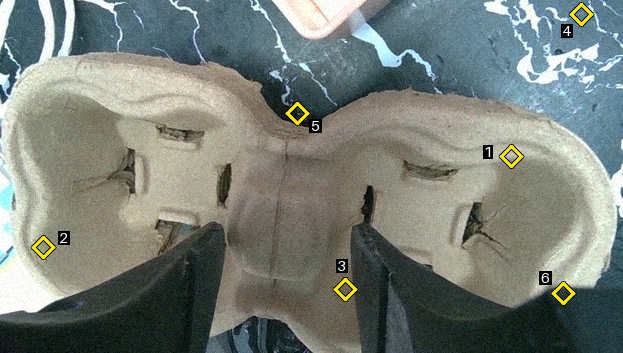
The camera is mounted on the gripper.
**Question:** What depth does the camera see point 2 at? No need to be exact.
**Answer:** 16 cm

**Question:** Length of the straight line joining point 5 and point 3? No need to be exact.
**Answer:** 8 cm

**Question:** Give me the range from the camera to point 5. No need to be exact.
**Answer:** 20 cm

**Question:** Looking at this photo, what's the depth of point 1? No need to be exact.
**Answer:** 13 cm

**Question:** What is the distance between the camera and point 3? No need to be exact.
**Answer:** 17 cm

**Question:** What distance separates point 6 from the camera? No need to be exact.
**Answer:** 3 cm

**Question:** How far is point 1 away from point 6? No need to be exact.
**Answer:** 10 cm

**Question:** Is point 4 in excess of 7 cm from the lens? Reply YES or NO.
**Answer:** YES

